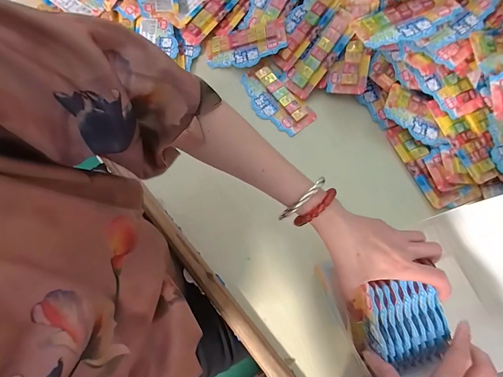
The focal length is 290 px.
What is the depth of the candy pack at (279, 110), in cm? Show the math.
Endpoints: (245, 73), (301, 130)
True size: about 14.0 cm
Size in pixels = sqrt((301 - 245)^2 + (130 - 73)^2) = 80 px
Depth = focal length * true size / size in pixels = 290 * 14.0 / 80 = 50.8 cm
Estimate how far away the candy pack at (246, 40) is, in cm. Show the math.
Endpoints: (207, 59), (286, 36)
True size: about 14.8 cm
Size in pixels = sqrt((286 - 207)^2 + (59 - 36)^2) = 82 px
Depth = focal length * true size / size in pixels = 290 * 14.8 / 82 = 52.3 cm
